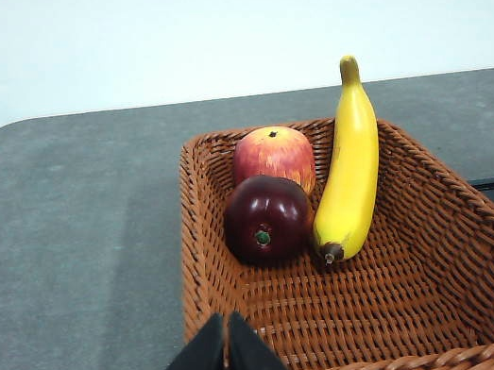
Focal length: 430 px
The vertical direction in the picture that takes the banana to the wicker basket at 413,321 is down.
Along the image's vertical axis, the wicker basket at 413,321 is displaced from the dark purple-maroon fruit at 268,214 in this direction: down.
In this picture, the dark purple-maroon fruit at 268,214 is positioned, with respect to the banana, to the left.
Moving the wicker basket at 413,321 over to the dark purple-maroon fruit at 268,214 requires a horizontal shift in the frame to the left.
